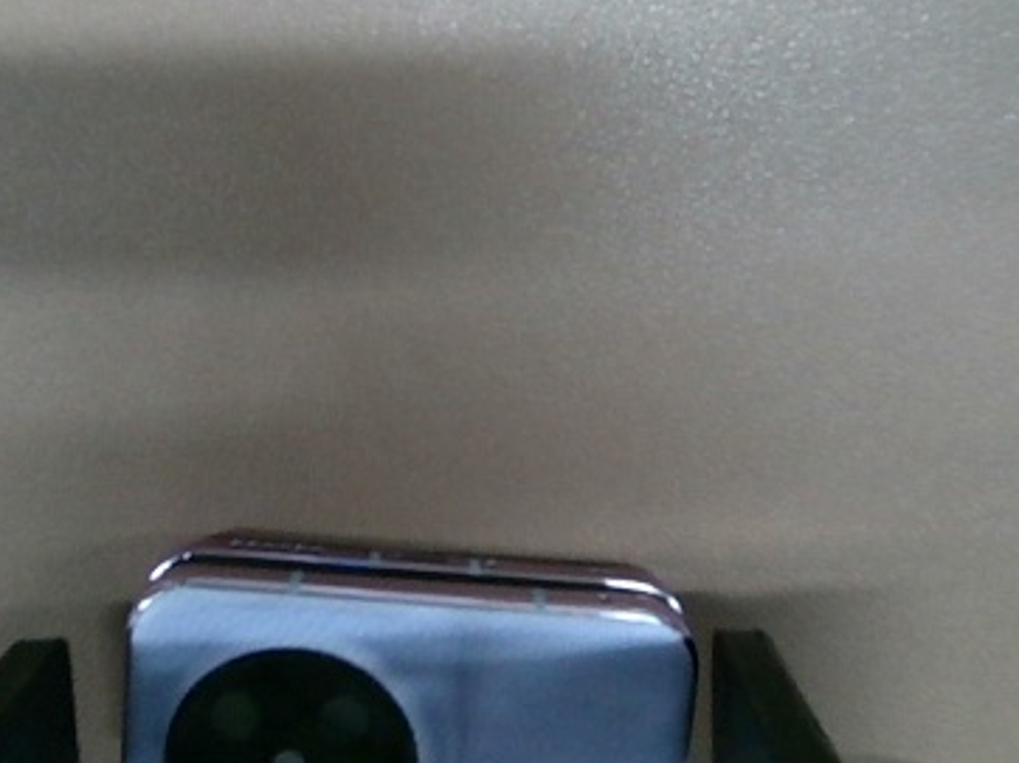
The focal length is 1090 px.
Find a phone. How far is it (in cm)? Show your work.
Position in the image: (375, 739)
Endpoints: (124, 727), (686, 759)
Apparent span = sqrt((686 - 124)^2 + (759 - 727)^2) = 563 px
Actual span: about 7.4 cm
Distance from the camera = focal length * actual span / apparent span = 1090 * 7.4 / 563 = 14.3 cm
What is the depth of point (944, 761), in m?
0.157
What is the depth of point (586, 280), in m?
0.147
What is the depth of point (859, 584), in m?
0.153
